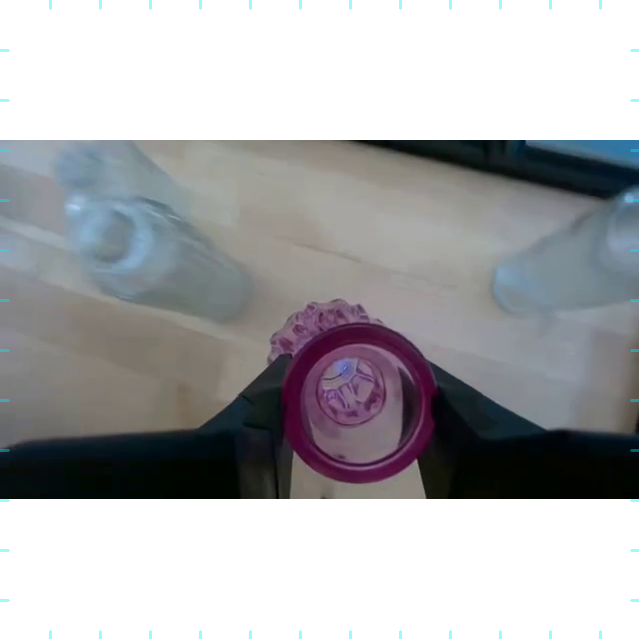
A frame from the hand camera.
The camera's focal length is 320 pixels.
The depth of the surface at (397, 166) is 27.1 cm.
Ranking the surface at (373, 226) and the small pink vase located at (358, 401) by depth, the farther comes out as the surface at (373, 226).
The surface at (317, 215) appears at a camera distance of 27.4 cm.
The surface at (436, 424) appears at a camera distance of 7.3 cm.
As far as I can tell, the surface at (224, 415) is 6.8 cm from the camera.
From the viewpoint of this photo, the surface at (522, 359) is 25.0 cm away.
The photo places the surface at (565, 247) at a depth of 17.4 cm.
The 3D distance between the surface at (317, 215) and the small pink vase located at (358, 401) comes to 22.2 cm.
